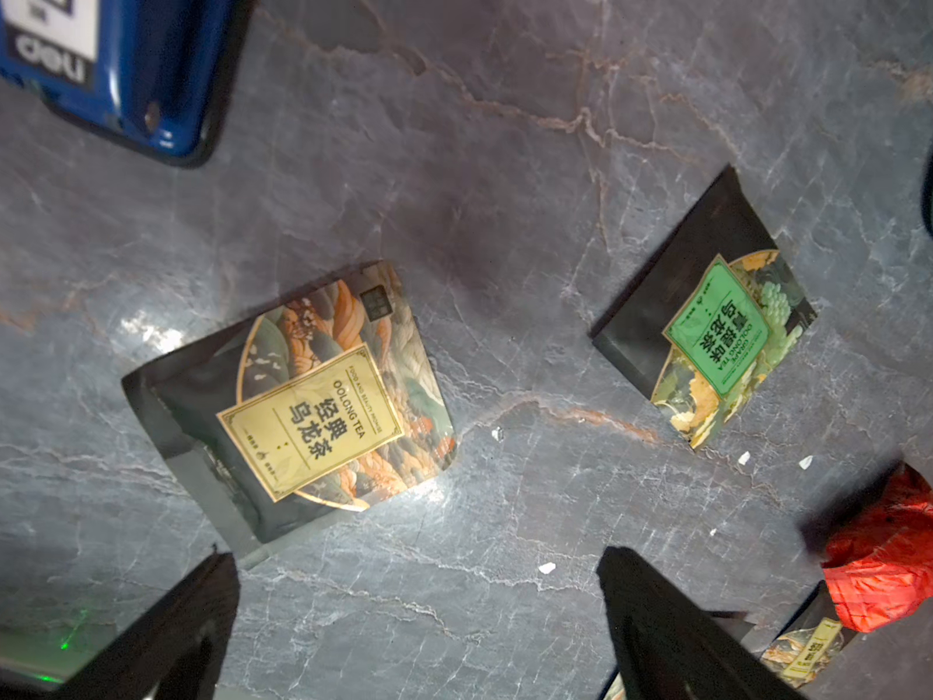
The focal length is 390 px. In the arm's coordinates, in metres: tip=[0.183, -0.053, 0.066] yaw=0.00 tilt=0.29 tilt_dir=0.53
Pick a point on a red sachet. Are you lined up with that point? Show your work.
Red sachet: at (877, 545)
Spot straight below the gripper: (384, 443)
Gap right in the picture: about 0.259 m
Gap up in the picture: about -0.083 m
Picture right, in the arm's axes = (cos(yaw), sin(yaw)) = (cos(0.00), sin(0.00)) = (1.000, 0.000)
Picture up, in the arm's axes = (-sin(yaw), cos(yaw)) = (0.000, 1.000)
Move = gap right * picture right + gap up * picture up = 0.259 * (1.000, 0.000) + (-0.083) * (0.000, 1.000) = (0.259, -0.083) m
Goal = tip + move = (0.183, -0.053) + (0.259, -0.083) = (0.442, -0.136) m
Length of the move = sqrt(0.259^2 + (-0.083)^2) = 0.272 m
Lined up (within 0.02 m)? 0.272 >= 0.02, so no
